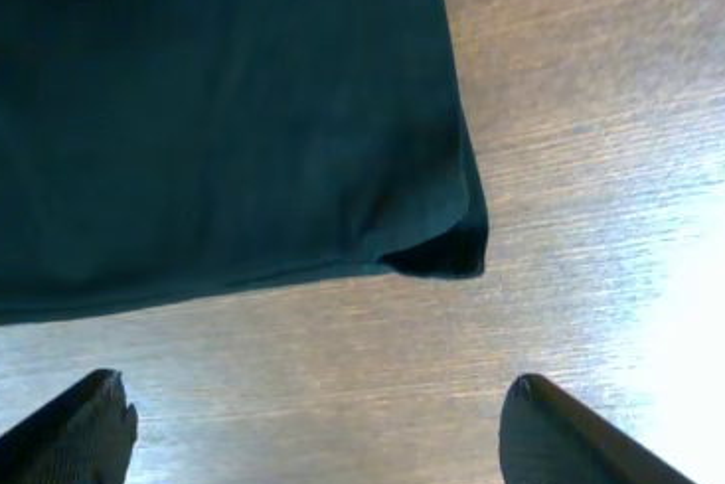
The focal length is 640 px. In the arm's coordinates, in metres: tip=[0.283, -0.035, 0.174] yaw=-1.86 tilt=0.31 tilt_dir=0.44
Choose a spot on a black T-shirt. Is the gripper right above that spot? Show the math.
Black T-shirt: at (76, 99)
Going straight down, the gripper lands at: (406, 168)
Gap right in the image ≈ -0.152 m
Gap up in the image ≈ 0.025 m
Image right, in the arm's axes = (cos(yaw), sin(yaw)) = (cos(-1.86), sin(-1.86)) = (-0.285, -0.958)
Image up, in the arm's axes = (-sin(yaw), cos(yaw)) = (0.958, -0.285)
Move = gap right × image right + gap up × image up = -0.152 × (-0.285, -0.958) + 0.025 × (0.958, -0.285) = (0.067, 0.138) m
Target = tip + move = (0.283, -0.035) + (0.067, 0.138) = (0.350, 0.103) m
Length of the move = √(0.067² + 0.138²) = 0.153 m
Lined up (within 0.02 m)? 0.153 ≥ 0.02, so no
